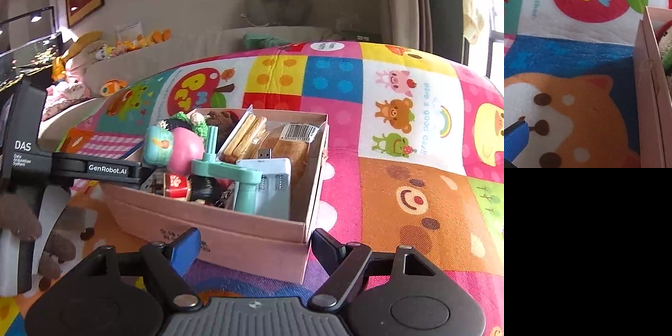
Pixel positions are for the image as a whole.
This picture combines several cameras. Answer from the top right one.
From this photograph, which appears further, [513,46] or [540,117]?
[513,46]

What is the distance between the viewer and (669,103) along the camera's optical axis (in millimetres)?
118

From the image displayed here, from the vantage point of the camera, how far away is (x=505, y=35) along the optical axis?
0.944 feet

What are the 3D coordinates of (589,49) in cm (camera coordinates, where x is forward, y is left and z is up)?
(27.6, -0.2, 4.2)

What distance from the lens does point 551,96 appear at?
0.215 m

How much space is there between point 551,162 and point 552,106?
2.28 inches

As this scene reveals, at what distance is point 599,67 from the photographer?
0.825 ft

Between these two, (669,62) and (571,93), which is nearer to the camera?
(669,62)

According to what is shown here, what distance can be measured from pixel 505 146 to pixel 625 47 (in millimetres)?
214

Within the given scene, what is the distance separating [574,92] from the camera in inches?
8.71

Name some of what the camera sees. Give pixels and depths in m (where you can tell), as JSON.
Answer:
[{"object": "pink box", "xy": [655, 109]}, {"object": "cartoon play mat", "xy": [540, 49], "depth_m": 0.271}]

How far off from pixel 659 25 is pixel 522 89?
0.151 m

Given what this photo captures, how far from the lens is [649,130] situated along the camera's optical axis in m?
0.151

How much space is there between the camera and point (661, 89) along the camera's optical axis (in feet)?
0.454

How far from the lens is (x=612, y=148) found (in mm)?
177

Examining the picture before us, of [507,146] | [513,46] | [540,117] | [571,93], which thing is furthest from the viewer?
[513,46]

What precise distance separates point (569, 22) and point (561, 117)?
144 millimetres

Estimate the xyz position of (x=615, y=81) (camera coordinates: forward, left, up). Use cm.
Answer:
(23.5, -2.8, 0.2)
